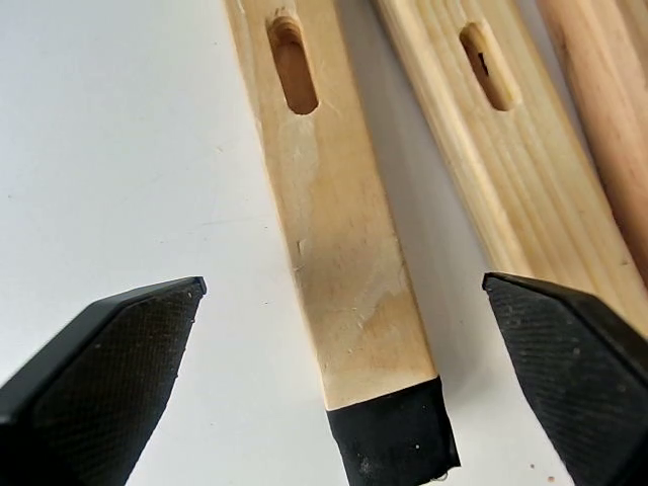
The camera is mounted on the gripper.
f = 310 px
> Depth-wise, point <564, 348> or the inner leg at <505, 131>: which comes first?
point <564, 348>
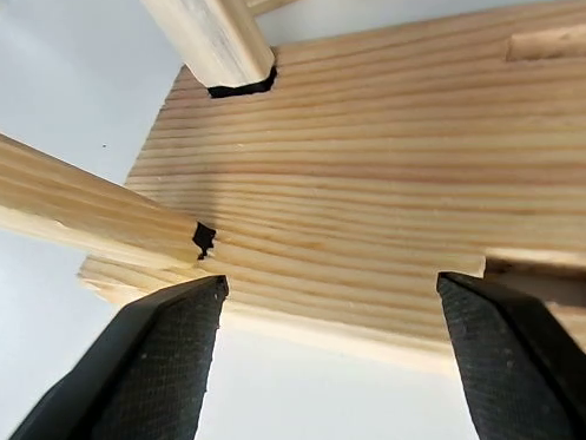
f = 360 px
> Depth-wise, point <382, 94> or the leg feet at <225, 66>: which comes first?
point <382, 94>
